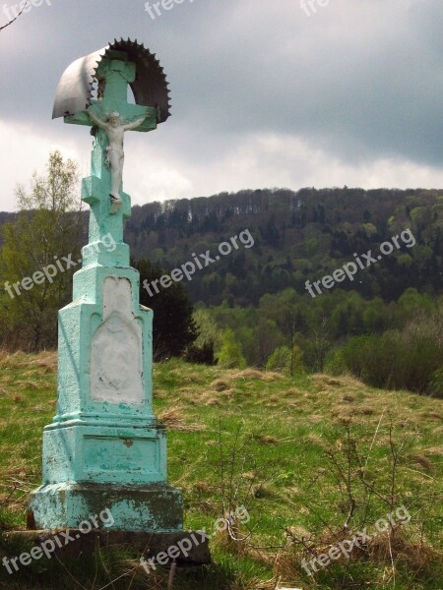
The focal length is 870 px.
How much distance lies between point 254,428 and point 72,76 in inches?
340

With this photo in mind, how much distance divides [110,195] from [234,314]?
225 feet

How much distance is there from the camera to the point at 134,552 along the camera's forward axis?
6.45 meters

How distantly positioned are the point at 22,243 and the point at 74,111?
29011 millimetres

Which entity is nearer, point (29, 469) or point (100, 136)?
point (100, 136)

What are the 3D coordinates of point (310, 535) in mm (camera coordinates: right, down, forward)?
(787, 2125, 7641)

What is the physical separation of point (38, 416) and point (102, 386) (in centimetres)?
857

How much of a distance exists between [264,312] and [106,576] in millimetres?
70611

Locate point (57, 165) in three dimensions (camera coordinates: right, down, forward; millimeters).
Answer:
(-6830, -5395, 36062)

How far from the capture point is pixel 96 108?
7973mm

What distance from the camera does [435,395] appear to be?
2778cm

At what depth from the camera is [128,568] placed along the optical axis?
6172 mm

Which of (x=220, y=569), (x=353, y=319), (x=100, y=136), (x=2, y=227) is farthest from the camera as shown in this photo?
(x=353, y=319)

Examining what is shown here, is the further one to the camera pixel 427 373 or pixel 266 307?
pixel 266 307

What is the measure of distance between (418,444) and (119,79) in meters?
9.27

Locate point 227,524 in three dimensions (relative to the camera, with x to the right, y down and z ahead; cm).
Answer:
(6, 204, 767)

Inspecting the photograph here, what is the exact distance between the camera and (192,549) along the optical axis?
264 inches

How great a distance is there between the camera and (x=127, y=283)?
7.61 m

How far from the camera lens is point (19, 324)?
3450cm

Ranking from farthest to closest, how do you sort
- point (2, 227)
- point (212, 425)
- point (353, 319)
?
point (353, 319) → point (2, 227) → point (212, 425)

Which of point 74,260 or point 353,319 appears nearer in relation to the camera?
point 74,260

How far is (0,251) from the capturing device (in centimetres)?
3744

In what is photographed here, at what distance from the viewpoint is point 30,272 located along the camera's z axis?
36.1 m
